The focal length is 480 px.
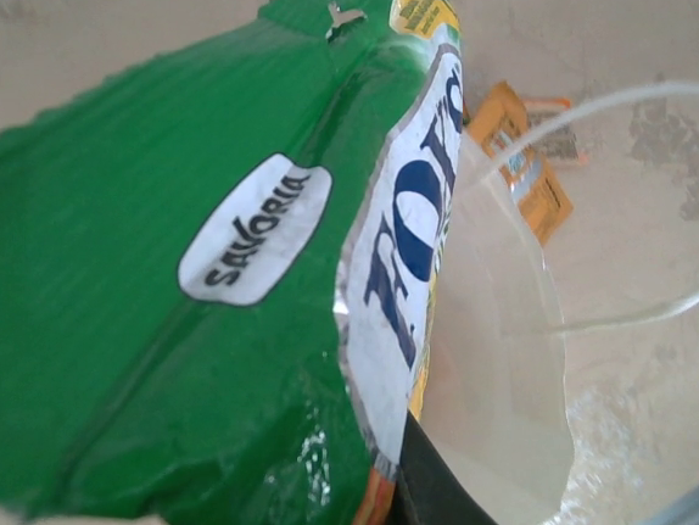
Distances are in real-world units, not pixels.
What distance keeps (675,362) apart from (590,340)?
0.10 m

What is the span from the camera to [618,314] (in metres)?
0.49

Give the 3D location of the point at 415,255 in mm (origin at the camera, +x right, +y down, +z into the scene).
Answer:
(10, -1, 75)

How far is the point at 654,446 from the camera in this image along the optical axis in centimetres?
47.4

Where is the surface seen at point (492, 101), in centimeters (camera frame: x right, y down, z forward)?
(12.8, -14.4, 42.7)

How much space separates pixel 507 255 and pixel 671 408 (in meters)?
0.40

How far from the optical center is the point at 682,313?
50.4cm

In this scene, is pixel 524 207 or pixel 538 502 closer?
pixel 538 502

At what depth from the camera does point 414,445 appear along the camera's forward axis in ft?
0.22

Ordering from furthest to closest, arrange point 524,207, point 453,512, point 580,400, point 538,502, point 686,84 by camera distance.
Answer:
1. point 686,84
2. point 580,400
3. point 524,207
4. point 538,502
5. point 453,512

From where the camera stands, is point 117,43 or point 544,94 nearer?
point 117,43

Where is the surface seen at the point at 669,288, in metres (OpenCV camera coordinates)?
(0.335, 0.027, 0.506)

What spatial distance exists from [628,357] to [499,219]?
0.37 m

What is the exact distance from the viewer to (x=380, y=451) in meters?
0.06

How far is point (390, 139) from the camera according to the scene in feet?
0.24

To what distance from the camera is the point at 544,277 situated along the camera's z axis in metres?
0.20

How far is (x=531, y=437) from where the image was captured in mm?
211

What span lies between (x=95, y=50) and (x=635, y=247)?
58.1cm

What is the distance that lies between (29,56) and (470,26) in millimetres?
449

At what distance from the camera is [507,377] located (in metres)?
0.23

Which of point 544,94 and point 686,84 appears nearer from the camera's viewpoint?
point 544,94

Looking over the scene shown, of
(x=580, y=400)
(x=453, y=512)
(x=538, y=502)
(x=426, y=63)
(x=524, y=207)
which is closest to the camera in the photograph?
(x=453, y=512)

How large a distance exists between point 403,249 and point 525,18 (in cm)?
56.7
